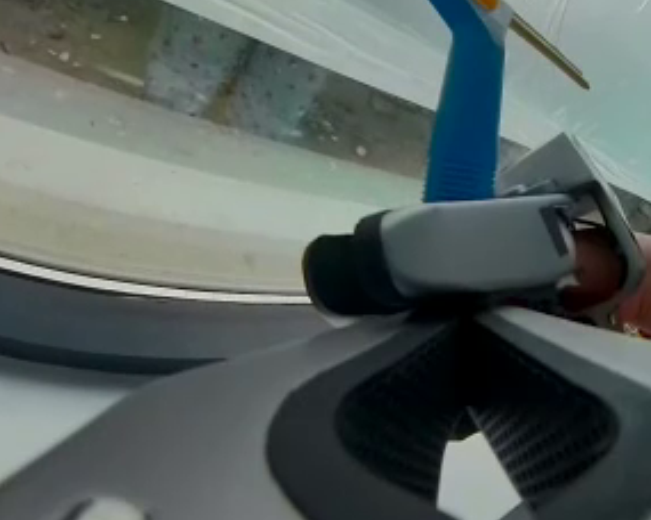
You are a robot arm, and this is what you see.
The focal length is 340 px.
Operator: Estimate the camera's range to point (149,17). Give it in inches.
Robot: 7.9 in
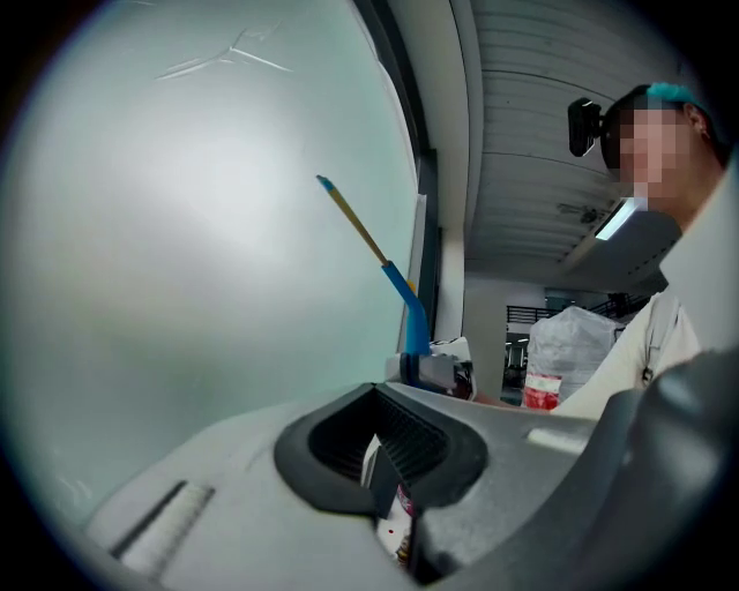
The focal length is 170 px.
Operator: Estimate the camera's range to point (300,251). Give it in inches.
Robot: 7.9 in
